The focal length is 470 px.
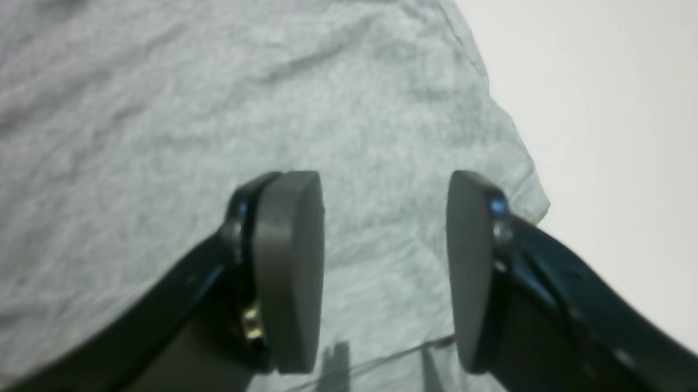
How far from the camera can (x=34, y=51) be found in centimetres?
30.5

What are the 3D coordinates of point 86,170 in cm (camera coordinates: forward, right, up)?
(27.3, -13.8, 1.3)

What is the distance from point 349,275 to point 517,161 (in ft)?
0.35

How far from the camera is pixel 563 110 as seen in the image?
0.26 meters

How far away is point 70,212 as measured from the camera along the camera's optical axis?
0.867 feet

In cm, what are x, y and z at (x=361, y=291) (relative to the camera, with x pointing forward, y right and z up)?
(22.4, 0.7, -4.6)

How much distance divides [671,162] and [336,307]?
19.7cm

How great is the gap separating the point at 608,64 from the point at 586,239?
117 mm

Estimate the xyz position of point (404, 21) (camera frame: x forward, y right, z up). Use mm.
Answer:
(294, 35, 105)

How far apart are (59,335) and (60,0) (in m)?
0.20

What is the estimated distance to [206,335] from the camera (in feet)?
0.25

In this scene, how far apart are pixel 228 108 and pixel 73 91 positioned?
0.290 ft

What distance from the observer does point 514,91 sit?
0.879 feet

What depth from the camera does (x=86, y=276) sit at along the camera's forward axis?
250 millimetres

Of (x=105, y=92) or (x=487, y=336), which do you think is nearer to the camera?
(x=487, y=336)

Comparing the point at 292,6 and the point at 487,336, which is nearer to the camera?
the point at 487,336

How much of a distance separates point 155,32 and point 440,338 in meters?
0.24

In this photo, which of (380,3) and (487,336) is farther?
(380,3)

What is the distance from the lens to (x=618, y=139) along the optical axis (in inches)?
9.83

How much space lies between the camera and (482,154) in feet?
0.82

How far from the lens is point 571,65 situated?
27.4 centimetres
